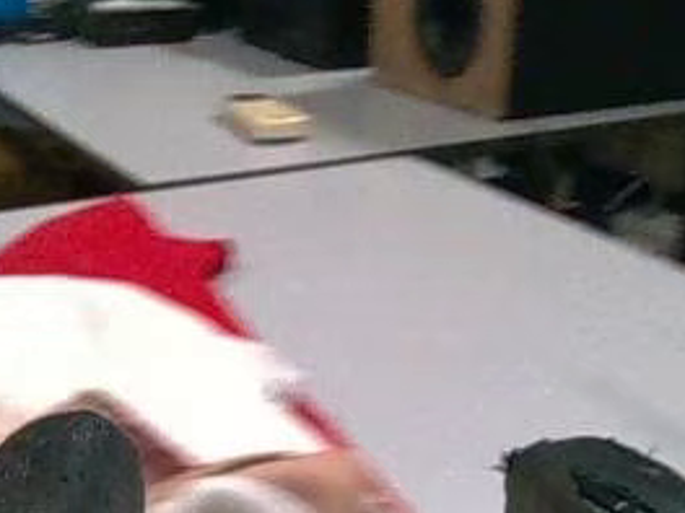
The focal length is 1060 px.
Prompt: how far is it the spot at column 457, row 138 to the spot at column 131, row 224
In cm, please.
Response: ~35.6 cm

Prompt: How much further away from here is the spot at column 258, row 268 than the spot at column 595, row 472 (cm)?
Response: ~56.1 cm

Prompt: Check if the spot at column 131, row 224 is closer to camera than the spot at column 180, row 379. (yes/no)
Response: no

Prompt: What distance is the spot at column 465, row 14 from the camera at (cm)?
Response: ~98.8 cm

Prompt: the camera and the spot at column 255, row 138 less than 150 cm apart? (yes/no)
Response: yes

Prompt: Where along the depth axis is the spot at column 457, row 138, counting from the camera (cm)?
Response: ~91.9 cm

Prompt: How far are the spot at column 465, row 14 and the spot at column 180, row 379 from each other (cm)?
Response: ~64.4 cm

